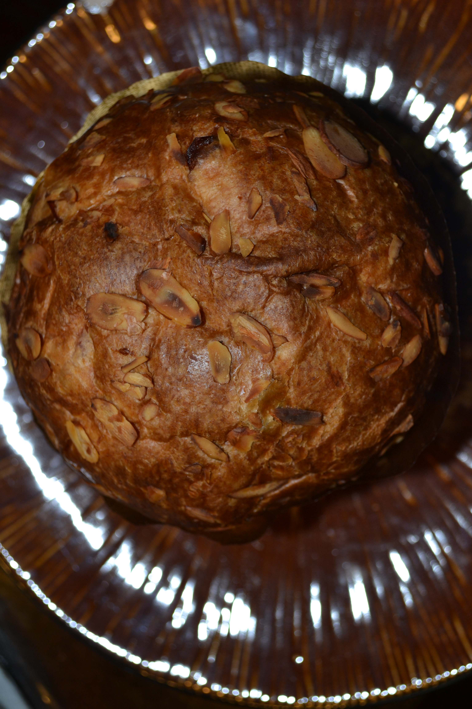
What distance separates the toasted almond slice at column 116, row 312 from the round bread loaf at column 224, row 301, in cm?
It's about 3.2 centimetres.

What distance separates the point at column 188, row 4 from the sliced almond at column 170, row 298, in cm?
It's about 14.8 centimetres.

What distance separates the point at column 242, row 474 from the point at column 167, row 440, in cm?
It's about 2.5 centimetres.

Guess how far the toasted almond slice at column 116, row 312 is from the lens. (Unit: cm)
18.2 centimetres, roughly.

I want to know how far the sliced almond at column 170, row 298 is from the camera. (Unit: cm)
It's roughly 17.9 centimetres from the lens.

